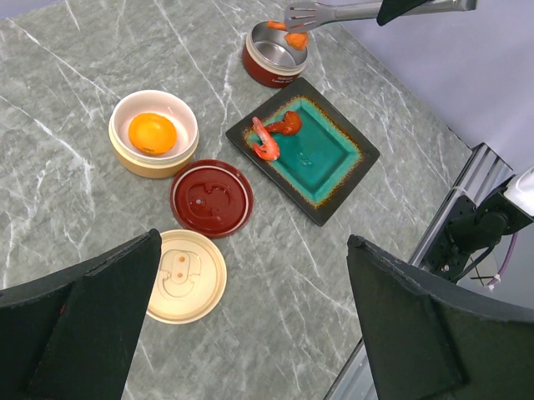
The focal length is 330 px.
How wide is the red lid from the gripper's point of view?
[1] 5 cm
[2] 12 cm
[2] 12 cm
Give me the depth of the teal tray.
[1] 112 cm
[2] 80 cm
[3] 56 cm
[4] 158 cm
[3] 56 cm
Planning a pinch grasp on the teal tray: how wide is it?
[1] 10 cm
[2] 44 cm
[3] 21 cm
[3] 21 cm
